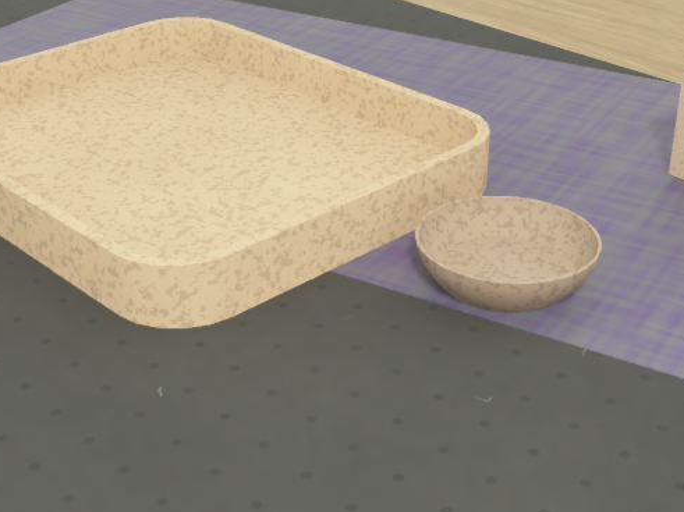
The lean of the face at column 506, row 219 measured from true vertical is 29°.
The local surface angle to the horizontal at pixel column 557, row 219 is 72°.
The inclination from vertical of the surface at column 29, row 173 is 90°.
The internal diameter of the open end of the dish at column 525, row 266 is 5.8 cm.
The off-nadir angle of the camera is 61°.
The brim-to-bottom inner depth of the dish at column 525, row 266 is 1.2 cm.
